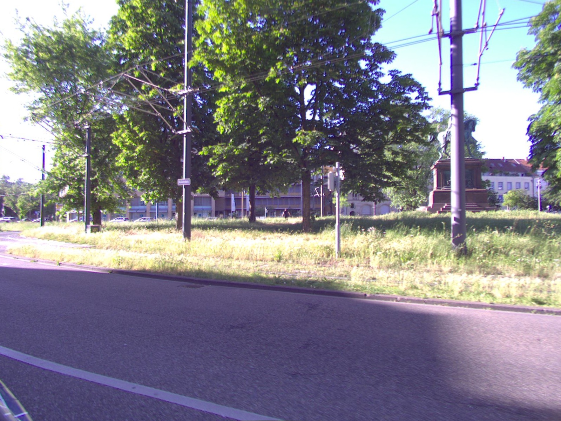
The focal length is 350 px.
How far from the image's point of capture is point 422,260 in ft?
34.5

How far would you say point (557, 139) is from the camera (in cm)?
1985

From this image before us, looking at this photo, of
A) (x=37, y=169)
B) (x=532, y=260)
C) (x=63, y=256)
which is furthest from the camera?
(x=37, y=169)

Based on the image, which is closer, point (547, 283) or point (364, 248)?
point (547, 283)

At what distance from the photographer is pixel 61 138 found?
24.2 metres

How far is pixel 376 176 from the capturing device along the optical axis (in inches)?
603

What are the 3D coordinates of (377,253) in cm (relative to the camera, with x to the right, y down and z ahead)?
(310, 134, 1127)

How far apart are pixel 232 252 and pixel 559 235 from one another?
1097 cm

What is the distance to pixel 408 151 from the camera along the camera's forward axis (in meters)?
13.4

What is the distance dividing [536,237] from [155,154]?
18.5 metres

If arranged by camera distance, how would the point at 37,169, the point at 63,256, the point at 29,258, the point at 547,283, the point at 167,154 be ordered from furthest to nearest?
the point at 37,169
the point at 167,154
the point at 29,258
the point at 63,256
the point at 547,283

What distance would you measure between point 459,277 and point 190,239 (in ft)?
35.7

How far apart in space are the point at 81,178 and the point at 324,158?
2127 centimetres

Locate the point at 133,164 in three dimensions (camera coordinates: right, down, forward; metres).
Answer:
(-8.74, -2.67, 20.58)

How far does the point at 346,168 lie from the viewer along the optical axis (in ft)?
49.7

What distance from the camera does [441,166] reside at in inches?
1441

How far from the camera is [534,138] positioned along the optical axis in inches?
850

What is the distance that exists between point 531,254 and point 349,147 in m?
7.31

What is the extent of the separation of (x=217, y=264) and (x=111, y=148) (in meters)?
19.9

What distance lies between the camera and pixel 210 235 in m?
17.7

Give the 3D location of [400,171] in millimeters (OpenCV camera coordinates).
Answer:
(5385, -1700, 15919)

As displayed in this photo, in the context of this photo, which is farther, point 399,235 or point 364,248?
point 399,235
